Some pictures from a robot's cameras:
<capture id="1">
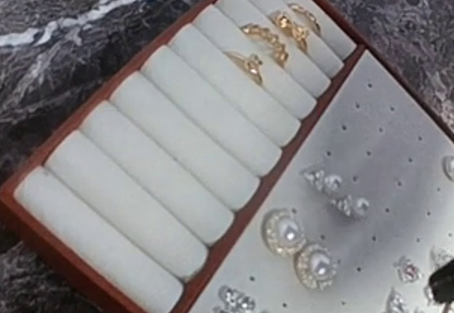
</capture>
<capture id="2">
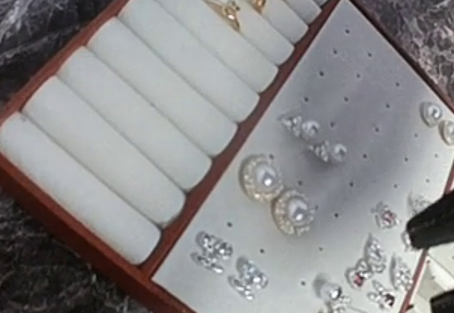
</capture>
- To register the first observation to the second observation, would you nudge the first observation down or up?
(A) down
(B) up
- B
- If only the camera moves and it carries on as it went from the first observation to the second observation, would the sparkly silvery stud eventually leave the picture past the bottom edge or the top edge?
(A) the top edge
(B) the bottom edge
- A
